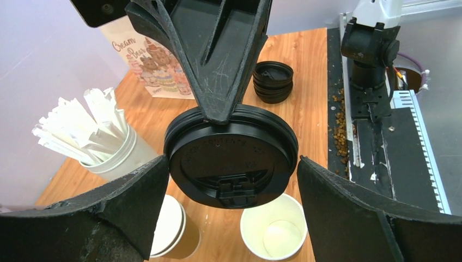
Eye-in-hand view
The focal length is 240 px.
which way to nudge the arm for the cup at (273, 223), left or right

Pretty sure it's right.

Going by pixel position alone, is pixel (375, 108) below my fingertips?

No.

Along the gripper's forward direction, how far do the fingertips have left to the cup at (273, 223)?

Looks like 47 mm.

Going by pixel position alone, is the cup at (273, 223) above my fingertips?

No.

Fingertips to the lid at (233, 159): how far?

Something like 12 mm.

